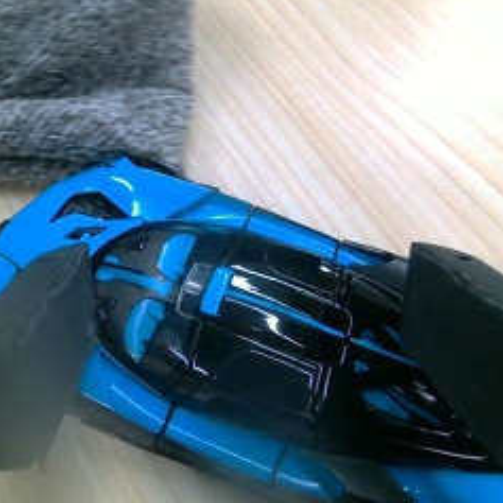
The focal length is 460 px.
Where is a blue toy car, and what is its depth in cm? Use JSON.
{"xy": [253, 376], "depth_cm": 8.4}
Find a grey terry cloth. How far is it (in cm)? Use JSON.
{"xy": [54, 90], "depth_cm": 14.2}
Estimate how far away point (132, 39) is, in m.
0.144
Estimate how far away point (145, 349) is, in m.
0.088
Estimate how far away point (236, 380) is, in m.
0.084
